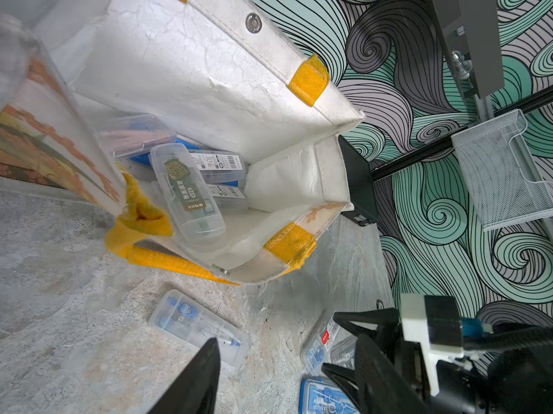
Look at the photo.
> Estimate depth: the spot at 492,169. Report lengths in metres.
About 0.589 m from the camera.
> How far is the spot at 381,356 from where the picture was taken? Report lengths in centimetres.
Maybe 7.6 cm.
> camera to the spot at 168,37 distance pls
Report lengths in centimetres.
18.8 cm or so.
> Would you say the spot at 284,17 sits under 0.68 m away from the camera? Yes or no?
Yes
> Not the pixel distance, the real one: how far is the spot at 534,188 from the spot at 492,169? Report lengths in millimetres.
Straight line: 92 mm.
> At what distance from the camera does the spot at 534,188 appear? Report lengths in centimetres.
About 52.6 cm from the camera.
